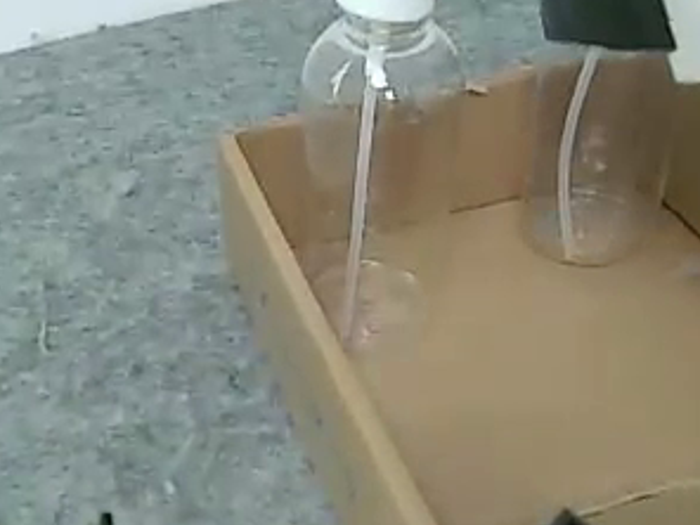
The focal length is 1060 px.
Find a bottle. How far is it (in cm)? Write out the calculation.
Location: (384, 83)
Edges: (303, 72), (462, 72)
Apparent span = 462 - 303 = 159 px
Physical span ≈ 3.9 cm
Distance from the camera = focal length · physical span / apparent span = 1060 · 3.9 / 159 = 26.0 cm
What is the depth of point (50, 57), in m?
0.405
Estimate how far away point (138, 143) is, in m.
0.364
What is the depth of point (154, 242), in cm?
32.8
